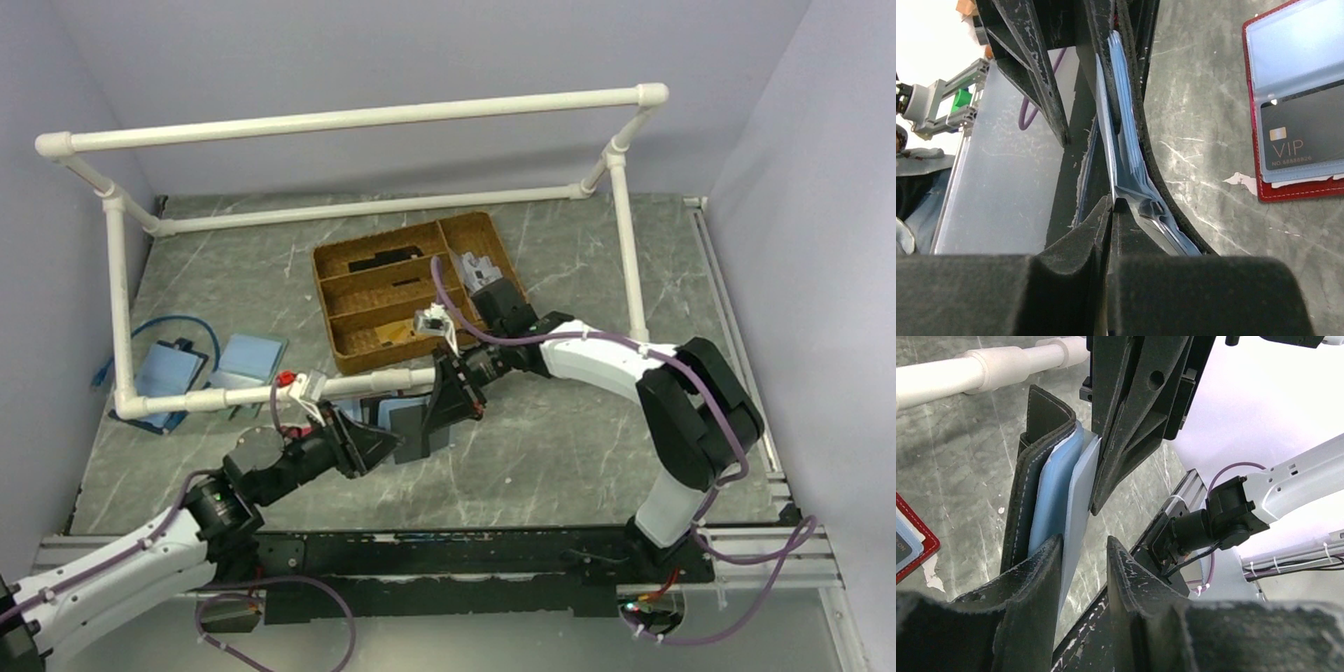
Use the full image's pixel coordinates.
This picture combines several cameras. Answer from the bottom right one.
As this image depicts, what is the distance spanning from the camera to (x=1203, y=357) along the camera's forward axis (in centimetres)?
17.9

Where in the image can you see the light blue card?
(1078, 511)

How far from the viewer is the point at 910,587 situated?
196 mm

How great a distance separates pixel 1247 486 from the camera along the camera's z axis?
44.3 cm

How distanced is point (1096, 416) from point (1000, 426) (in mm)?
188

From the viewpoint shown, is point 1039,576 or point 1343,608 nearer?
point 1039,576

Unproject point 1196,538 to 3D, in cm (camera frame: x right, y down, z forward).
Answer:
(12.2, 5.6, 49.6)

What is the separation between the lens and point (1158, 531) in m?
0.500

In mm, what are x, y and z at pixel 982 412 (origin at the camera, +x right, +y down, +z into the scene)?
(-142, -95, 301)

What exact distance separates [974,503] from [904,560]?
0.258 ft

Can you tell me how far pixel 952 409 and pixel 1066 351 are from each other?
165 mm

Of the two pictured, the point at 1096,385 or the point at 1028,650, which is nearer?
the point at 1028,650

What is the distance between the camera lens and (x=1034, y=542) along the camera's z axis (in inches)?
4.95

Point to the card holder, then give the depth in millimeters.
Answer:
[1026, 476], 112 millimeters

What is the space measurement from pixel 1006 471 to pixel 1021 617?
0.258 metres

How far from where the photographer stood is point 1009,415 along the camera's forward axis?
0.331 m

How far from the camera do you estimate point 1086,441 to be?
0.503ft

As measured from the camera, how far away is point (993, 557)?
254mm

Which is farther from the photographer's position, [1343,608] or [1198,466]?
[1343,608]
